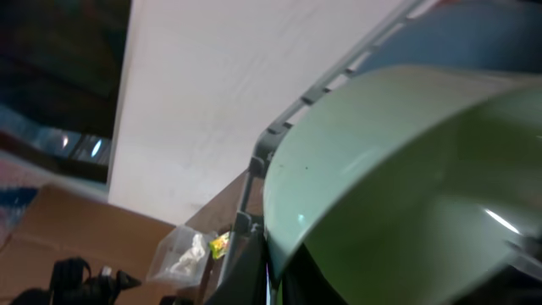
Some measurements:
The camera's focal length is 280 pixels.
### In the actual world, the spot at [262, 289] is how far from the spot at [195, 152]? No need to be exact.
29 in

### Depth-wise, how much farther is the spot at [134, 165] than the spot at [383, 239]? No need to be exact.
I'd say 30 in.

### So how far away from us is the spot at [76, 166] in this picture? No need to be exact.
Somewhere near 43 in.

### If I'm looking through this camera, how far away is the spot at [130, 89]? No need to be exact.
It's 24 in away.

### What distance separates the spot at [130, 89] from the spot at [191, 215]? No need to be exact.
Estimated: 28 in.

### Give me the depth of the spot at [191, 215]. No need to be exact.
47 in, roughly.

